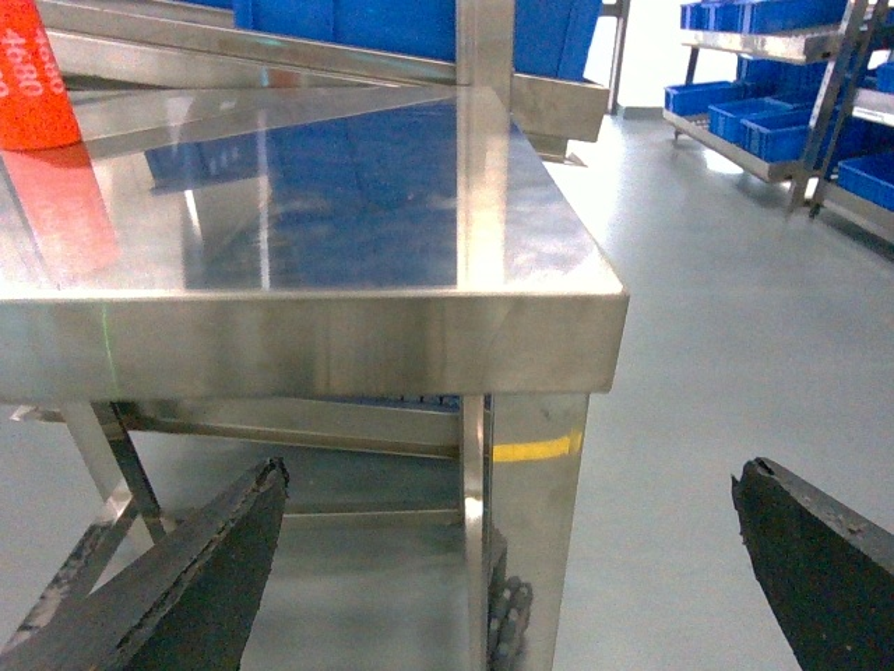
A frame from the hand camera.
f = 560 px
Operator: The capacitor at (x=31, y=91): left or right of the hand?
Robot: left
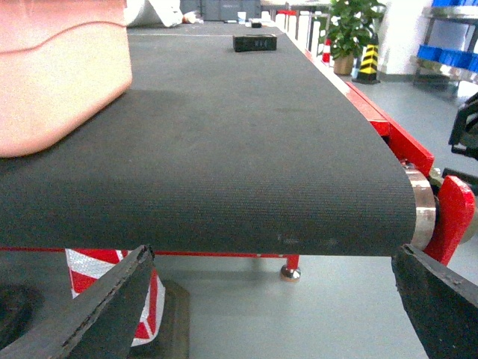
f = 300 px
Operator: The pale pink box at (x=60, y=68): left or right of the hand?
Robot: left
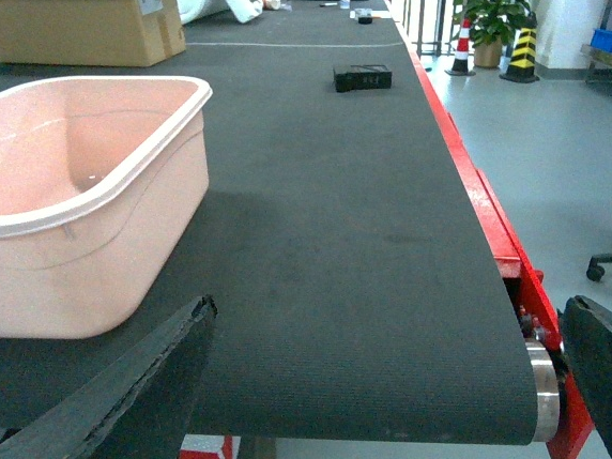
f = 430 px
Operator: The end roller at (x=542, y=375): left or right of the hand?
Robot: right
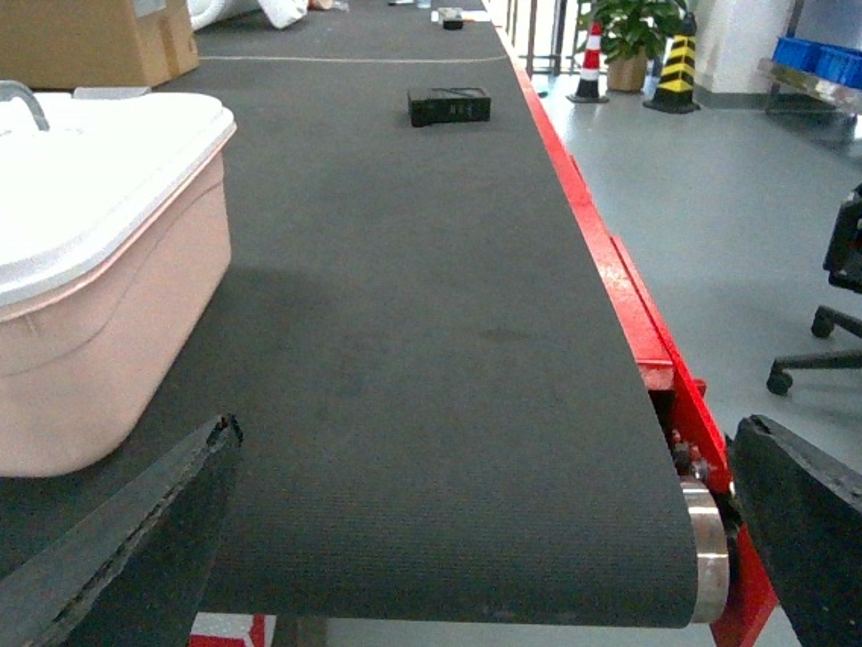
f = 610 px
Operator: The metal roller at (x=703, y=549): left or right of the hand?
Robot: right
